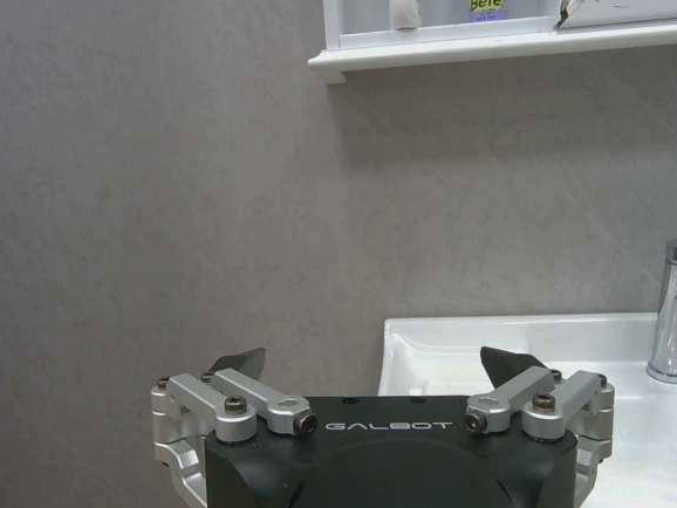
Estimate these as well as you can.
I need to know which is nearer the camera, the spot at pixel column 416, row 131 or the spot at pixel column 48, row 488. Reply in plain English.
Of the spot at pixel column 48, row 488 and the spot at pixel column 416, row 131, the one nearer the lens is the spot at pixel column 416, row 131.
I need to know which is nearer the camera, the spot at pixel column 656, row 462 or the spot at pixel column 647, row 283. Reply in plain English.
Of the spot at pixel column 647, row 283 and the spot at pixel column 656, row 462, the one nearer the lens is the spot at pixel column 656, row 462.
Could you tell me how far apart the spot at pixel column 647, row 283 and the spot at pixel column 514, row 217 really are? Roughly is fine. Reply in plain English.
Taking depth into account, the spot at pixel column 647, row 283 and the spot at pixel column 514, row 217 are 224mm apart.
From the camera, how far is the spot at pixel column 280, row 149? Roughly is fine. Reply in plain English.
The image puts the spot at pixel column 280, row 149 at a depth of 711mm.
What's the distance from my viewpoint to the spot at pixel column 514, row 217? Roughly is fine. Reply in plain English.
The estimated depth of the spot at pixel column 514, row 217 from the camera is 680mm.
